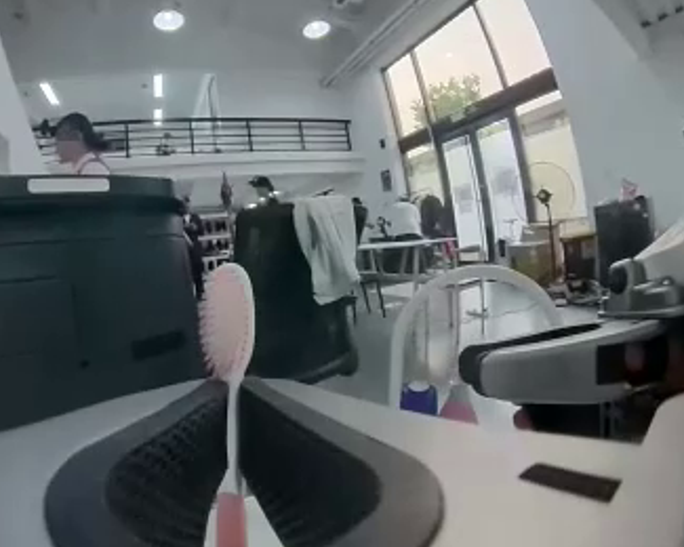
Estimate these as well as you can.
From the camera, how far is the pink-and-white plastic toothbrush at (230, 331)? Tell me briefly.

0.10 meters.

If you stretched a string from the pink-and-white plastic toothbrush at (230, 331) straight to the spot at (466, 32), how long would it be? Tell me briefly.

6.32 meters

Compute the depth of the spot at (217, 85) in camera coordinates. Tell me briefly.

5.07 meters or so.

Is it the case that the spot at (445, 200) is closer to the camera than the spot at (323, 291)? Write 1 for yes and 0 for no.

0

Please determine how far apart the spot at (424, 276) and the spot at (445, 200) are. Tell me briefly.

Around 3.34 meters, point to point.

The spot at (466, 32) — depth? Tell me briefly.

It's 4.54 meters away.

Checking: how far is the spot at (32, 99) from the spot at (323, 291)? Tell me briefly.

Somewhere around 6.84 meters.

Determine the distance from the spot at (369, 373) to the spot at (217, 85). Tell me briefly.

Best guess: 5.72 meters.

